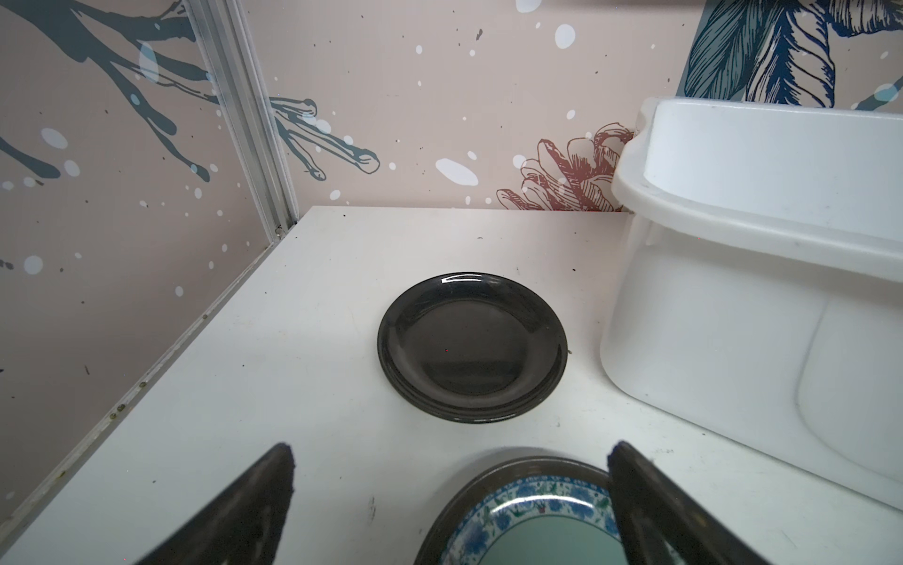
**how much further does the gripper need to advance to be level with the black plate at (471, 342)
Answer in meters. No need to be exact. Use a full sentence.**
Only counting the approach direction, the black plate at (471, 342) is forward of the fingertip plane by 0.15 meters.

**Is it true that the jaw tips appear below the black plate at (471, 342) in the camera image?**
Yes.

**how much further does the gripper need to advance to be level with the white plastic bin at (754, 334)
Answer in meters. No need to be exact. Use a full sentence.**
Only counting the approach direction, the white plastic bin at (754, 334) is forward of the fingertip plane by 0.06 meters.

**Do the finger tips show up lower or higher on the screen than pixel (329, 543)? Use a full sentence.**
The finger tips are higher in the camera image.

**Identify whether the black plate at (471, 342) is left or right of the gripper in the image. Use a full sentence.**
Relative to my fingers, the black plate at (471, 342) is on my right.

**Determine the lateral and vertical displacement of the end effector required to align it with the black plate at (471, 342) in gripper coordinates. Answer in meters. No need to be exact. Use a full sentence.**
In the end effector's frame, pointing the fingers straight at the black plate at (471, 342) calls for a shift of 0.02 meters right and 0.08 meters down.

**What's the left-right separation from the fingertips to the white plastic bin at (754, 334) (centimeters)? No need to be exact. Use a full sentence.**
The side offset from the fingertips to the white plastic bin at (754, 334) works out to 15 centimeters right.

